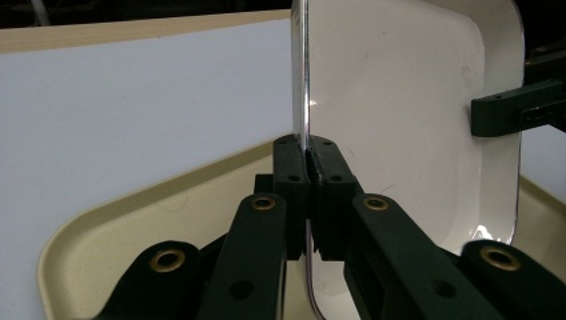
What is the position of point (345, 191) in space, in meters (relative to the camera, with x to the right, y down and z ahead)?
(0.017, 0.009, 0.080)

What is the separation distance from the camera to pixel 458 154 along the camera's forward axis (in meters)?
0.171

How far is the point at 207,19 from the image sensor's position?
0.479m

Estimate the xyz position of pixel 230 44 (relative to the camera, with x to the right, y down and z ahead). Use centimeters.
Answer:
(-7.2, -15.7, 39.2)

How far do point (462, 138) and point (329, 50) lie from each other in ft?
0.340

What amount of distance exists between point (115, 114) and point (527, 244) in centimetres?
37.4

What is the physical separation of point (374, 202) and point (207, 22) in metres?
0.486

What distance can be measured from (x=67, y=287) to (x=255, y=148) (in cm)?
15.0

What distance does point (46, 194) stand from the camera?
0.190 metres

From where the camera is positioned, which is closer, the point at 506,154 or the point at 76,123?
the point at 506,154

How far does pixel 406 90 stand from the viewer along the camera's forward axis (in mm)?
155

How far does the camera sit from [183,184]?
0.686 ft

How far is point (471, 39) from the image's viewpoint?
173 mm

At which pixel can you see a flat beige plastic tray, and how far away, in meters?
(132, 220), 0.187 meters

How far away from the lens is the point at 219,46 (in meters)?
0.384

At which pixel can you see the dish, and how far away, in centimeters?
[401, 100], 15.4 centimeters

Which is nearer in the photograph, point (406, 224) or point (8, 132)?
point (406, 224)

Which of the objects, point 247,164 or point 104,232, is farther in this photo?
point 247,164

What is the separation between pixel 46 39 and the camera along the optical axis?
1.136ft
